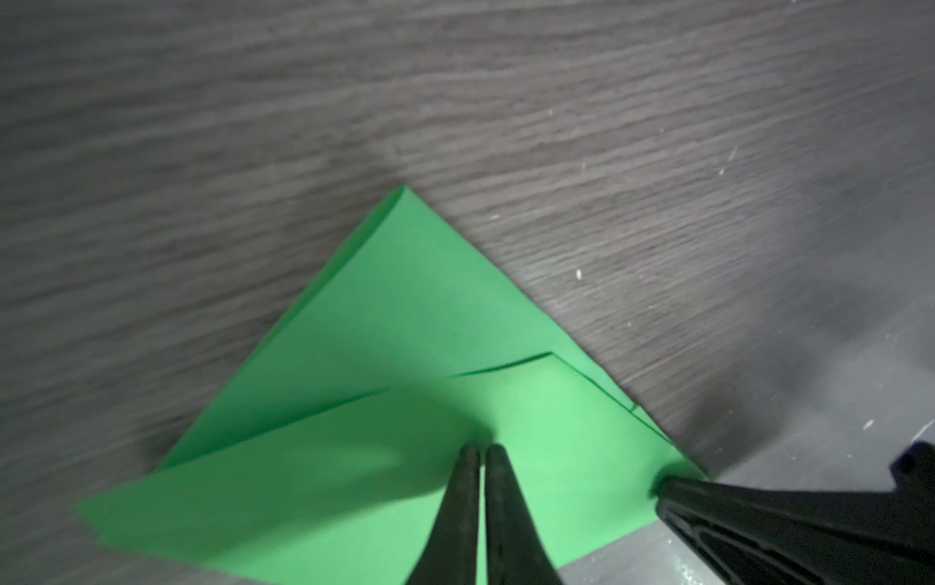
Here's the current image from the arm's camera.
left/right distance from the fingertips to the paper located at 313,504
left: 4.0 cm
